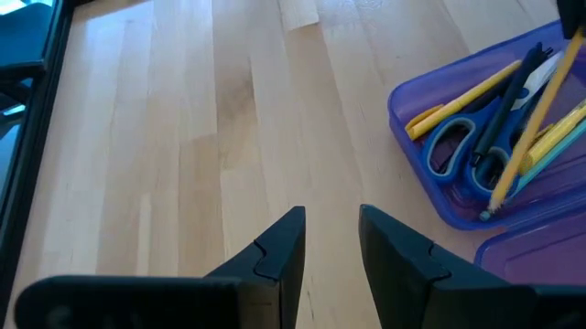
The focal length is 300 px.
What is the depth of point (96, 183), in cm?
35.0
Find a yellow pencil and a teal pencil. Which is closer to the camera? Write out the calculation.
Yellow pencil: at (422, 127), depth ≈ 27.5 cm
Teal pencil: at (562, 143), depth ≈ 24.6 cm
Depths: 24.6 < 27.5
Closer: teal pencil
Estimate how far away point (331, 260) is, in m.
0.263
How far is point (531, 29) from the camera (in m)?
0.307
